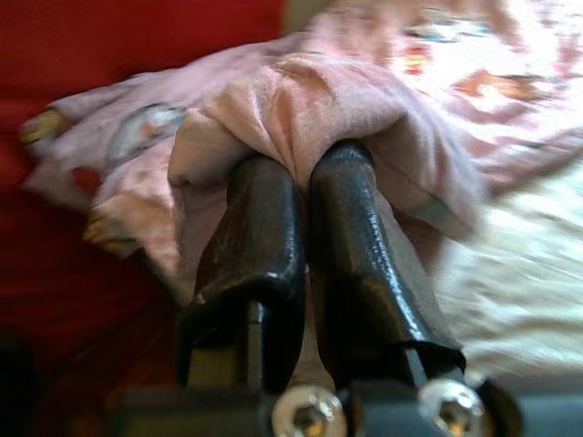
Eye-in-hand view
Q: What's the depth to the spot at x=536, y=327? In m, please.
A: 0.407 metres.
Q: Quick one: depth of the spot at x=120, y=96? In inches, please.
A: Looks like 29.7 inches.
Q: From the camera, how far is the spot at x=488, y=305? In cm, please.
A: Around 43.1 centimetres.
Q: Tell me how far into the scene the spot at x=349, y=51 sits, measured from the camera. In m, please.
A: The camera is 0.940 metres from the spot at x=349, y=51.
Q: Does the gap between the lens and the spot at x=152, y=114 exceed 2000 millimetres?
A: No.
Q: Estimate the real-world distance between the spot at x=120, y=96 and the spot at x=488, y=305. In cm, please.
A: Estimated: 76.0 centimetres.
